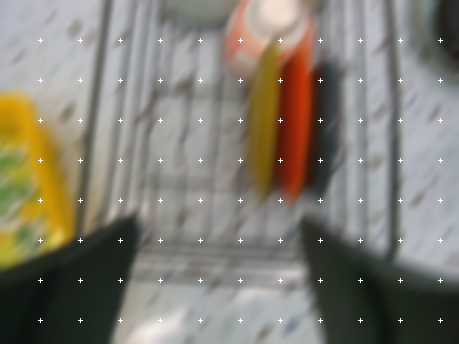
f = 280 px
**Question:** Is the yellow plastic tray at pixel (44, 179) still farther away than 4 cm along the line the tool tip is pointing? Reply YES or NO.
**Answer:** YES

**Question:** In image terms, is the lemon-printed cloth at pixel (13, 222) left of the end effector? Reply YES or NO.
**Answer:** YES

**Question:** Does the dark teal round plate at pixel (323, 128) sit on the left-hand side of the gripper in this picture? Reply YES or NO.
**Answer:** NO

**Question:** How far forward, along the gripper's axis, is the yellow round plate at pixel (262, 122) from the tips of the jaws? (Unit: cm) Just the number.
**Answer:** 8.2

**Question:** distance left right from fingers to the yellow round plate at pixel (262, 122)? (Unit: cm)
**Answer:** 3.0 right

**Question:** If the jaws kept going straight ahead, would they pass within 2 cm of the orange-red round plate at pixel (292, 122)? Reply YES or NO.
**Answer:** NO

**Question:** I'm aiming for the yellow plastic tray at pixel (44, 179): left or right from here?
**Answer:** left

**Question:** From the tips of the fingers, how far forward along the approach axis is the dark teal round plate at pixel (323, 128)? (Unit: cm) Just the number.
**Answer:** 9.1

